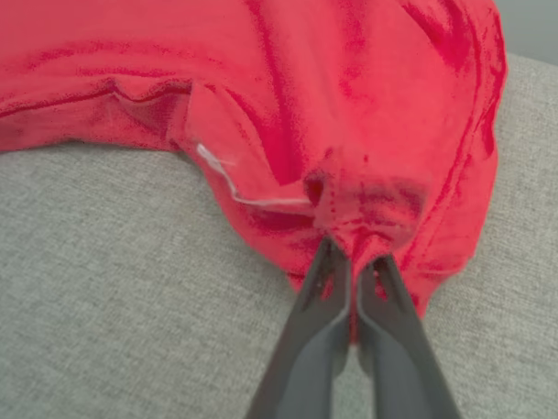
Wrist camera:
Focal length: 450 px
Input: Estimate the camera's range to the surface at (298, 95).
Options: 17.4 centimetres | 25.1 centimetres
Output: 17.4 centimetres
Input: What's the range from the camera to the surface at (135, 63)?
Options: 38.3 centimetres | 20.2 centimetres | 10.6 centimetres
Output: 20.2 centimetres
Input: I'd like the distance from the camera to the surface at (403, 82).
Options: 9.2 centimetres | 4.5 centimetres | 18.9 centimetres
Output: 18.9 centimetres
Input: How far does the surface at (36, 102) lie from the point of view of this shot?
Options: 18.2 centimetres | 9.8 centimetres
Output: 18.2 centimetres
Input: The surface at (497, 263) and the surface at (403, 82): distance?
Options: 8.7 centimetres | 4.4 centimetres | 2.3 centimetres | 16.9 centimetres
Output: 8.7 centimetres
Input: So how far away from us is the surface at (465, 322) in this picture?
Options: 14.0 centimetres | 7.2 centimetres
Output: 14.0 centimetres
